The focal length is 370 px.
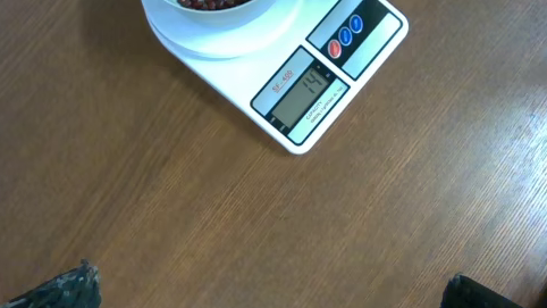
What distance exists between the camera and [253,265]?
30.7 cm

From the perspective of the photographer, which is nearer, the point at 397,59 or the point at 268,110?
the point at 268,110

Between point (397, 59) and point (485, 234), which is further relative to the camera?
point (397, 59)

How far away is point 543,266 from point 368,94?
7.86 inches

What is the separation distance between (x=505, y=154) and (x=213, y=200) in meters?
0.252

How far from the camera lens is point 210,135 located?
1.080 ft

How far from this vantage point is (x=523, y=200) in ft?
0.988

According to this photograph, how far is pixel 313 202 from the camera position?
31.3cm

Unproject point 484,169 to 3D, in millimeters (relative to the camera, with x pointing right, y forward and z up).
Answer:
(178, 308, -14)

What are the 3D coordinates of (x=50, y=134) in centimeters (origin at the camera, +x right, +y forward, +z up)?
(-20.7, 34.1, 1.8)

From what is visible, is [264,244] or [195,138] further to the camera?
[195,138]

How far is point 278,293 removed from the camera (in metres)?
0.302

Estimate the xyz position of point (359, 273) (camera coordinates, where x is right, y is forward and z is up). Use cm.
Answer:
(7.0, 30.1, -9.8)

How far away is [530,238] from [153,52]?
0.365 metres

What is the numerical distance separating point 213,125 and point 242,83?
0.048m

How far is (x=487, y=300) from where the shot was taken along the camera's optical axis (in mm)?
79

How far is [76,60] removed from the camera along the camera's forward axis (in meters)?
0.352

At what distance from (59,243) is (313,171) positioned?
0.763ft

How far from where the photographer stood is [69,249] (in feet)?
1.053

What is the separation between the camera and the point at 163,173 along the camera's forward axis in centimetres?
32.6

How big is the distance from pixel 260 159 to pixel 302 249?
8.4cm
